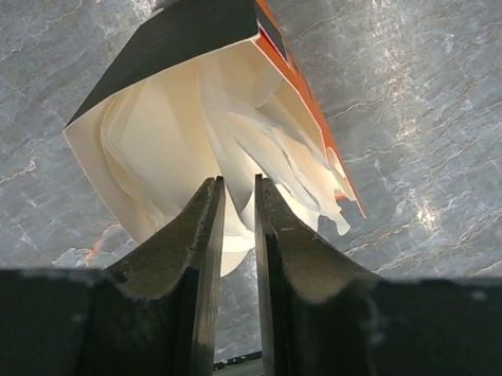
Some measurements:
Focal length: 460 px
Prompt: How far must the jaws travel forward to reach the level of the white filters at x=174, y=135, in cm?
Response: Estimated 0.6 centimetres.

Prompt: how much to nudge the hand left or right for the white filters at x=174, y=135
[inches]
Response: 0.7 inches to the left to line up with the white filters at x=174, y=135.

